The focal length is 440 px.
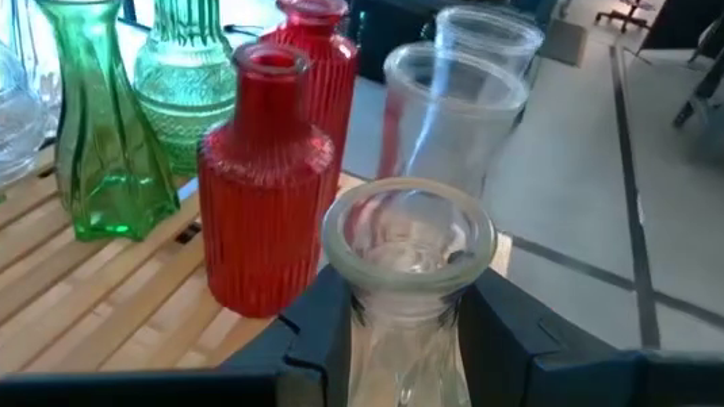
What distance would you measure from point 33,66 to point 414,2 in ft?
9.795

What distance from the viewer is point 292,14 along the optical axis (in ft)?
0.669

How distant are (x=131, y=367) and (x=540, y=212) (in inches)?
86.76

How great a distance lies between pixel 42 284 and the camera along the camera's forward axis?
0.218 metres

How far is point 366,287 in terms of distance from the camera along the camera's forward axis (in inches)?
3.26

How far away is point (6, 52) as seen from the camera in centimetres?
23.8

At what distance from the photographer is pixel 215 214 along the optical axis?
187 millimetres

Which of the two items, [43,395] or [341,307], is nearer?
[43,395]

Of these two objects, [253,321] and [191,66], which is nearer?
[253,321]

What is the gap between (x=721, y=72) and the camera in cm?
296.3

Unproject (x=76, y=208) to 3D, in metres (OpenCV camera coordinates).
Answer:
(-0.154, 0.003, 0.233)

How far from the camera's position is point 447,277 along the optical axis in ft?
0.275

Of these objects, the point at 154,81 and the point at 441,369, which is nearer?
the point at 441,369

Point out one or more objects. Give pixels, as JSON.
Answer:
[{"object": "clear bottle", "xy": [408, 272]}]

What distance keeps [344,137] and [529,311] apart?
18.4 centimetres

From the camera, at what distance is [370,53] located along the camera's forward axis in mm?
3107

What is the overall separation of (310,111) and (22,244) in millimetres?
174

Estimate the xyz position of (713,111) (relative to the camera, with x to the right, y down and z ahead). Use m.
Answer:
(2.408, -0.630, 2.987)
